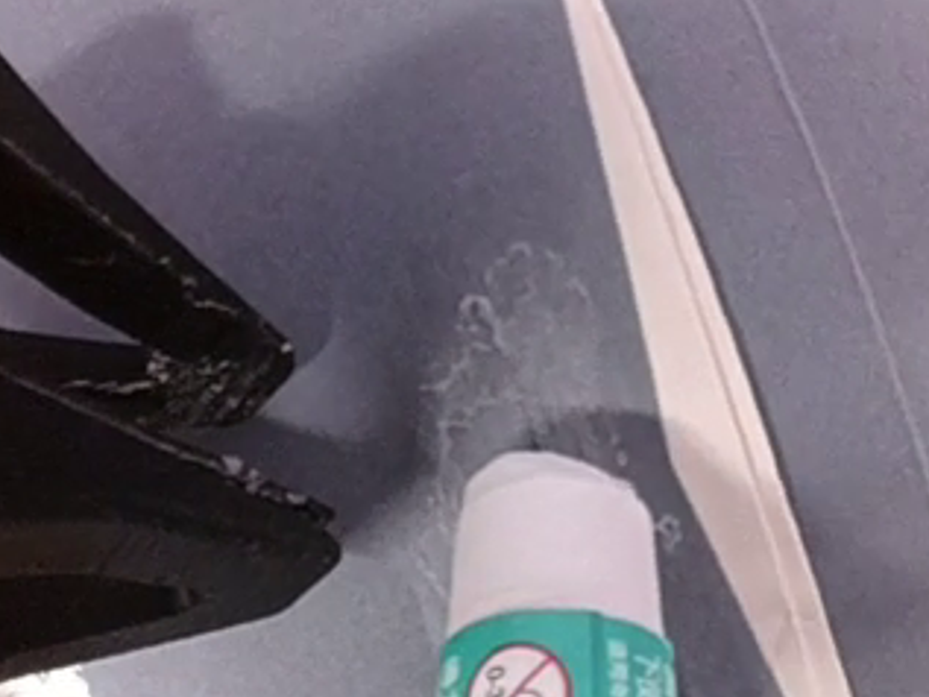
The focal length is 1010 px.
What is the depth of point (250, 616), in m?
0.101
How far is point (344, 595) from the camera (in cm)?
11.7
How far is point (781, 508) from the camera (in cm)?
11.3
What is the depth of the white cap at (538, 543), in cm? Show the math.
Real span ~ 1.9 cm
Edge pixels: (455, 543), (654, 543)
Span in the image = 654 - 455 = 199 px
Depth = focal length * real span / span in the image = 1010 * 1.9 / 199 = 9.6 cm
